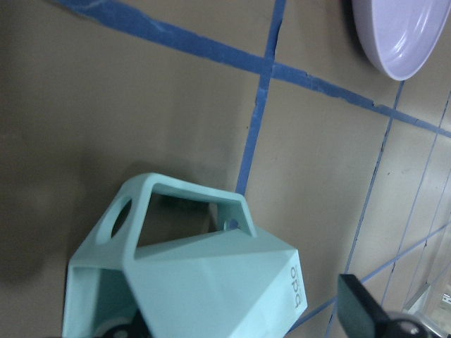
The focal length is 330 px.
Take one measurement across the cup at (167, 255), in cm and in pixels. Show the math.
Actual size ≈ 11.5 cm
Edges: (73, 255), (298, 255)
Apparent size = 298 - 73 = 225 px
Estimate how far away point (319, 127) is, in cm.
26.5
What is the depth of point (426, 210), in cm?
69.0
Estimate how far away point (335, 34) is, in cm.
24.2
